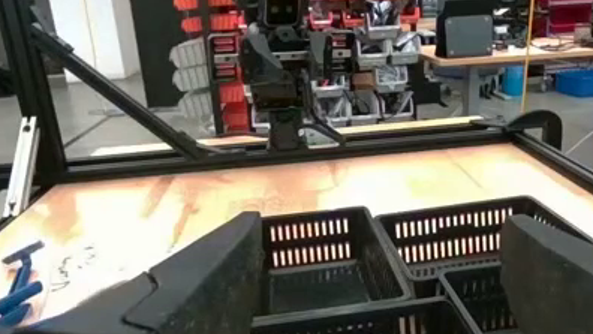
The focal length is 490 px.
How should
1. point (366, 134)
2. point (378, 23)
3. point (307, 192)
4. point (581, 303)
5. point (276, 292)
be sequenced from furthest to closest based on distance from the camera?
point (378, 23) → point (366, 134) → point (307, 192) → point (276, 292) → point (581, 303)

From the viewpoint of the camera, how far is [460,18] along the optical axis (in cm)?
211.9

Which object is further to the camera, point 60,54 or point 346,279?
point 60,54

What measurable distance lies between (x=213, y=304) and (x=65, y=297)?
416 mm

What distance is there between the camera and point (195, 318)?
70 mm

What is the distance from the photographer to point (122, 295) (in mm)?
69

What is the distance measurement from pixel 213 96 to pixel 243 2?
214.9 centimetres

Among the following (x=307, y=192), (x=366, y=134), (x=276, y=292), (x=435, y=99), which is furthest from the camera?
(x=435, y=99)

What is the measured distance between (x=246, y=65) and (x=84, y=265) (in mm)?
276

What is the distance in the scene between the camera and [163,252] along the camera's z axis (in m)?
0.526

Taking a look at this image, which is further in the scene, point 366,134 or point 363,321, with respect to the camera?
point 366,134

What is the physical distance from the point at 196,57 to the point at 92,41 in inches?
109.16

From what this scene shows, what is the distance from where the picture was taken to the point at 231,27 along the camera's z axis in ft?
8.764

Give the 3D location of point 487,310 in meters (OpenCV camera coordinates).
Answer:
(0.135, 0.101, 0.337)

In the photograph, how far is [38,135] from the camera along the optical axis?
2.401 ft

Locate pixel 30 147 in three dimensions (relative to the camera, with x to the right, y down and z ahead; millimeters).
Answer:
(-376, -29, 716)

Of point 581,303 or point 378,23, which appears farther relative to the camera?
point 378,23

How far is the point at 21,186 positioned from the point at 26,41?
203 millimetres

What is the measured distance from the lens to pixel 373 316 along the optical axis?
1.000 feet

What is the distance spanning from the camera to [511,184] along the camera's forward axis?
2.007 feet

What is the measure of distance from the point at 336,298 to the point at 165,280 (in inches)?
14.29

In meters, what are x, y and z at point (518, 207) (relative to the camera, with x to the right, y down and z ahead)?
(0.209, 0.038, 0.443)

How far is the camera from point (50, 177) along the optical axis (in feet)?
2.484
